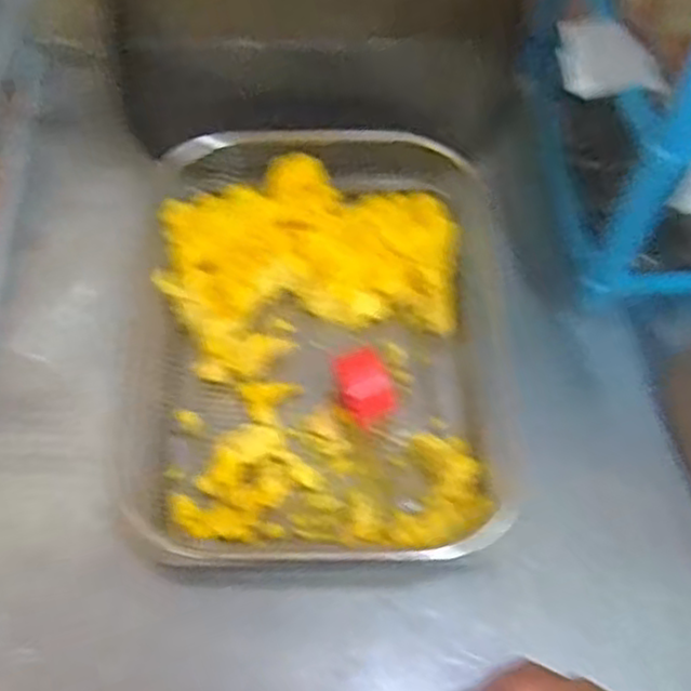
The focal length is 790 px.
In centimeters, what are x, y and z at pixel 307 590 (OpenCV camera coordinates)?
(-2.7, 17.0, 53.9)

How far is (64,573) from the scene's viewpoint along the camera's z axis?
54.2 centimetres

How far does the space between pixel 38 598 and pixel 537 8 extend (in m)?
0.599

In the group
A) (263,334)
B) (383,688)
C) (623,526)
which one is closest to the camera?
(383,688)

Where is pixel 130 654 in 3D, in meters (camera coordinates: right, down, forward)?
(-0.144, 0.208, 0.515)

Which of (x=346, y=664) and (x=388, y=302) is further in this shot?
(x=388, y=302)

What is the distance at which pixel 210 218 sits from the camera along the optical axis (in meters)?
0.662

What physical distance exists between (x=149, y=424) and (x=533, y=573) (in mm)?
304

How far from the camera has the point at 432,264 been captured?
25.59 inches

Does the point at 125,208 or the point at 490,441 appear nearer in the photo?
the point at 490,441

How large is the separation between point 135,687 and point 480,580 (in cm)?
24.6

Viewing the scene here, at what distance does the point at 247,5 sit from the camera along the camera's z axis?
0.917 metres

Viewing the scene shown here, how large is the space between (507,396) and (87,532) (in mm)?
337

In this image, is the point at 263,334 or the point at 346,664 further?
the point at 263,334

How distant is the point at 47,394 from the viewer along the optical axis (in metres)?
0.619

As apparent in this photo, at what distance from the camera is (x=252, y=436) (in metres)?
0.580

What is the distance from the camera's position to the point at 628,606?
0.551 meters

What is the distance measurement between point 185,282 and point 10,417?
0.569 ft

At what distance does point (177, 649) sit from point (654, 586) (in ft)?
1.087

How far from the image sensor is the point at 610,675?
53.5 cm

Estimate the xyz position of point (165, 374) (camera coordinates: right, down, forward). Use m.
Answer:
(-0.142, 0.024, 0.619)

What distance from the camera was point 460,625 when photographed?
0.545 meters

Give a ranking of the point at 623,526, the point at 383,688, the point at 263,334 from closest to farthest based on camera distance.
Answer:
1. the point at 383,688
2. the point at 623,526
3. the point at 263,334
